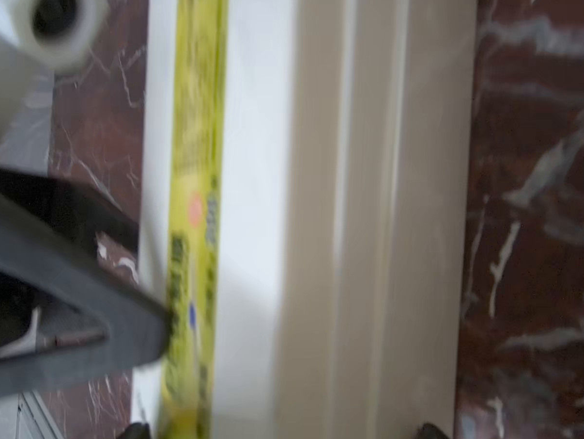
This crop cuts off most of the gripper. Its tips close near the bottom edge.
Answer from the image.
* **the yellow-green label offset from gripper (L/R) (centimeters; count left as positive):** +2.4
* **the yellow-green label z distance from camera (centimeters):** 8.9
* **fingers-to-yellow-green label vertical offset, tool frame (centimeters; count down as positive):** -10.0
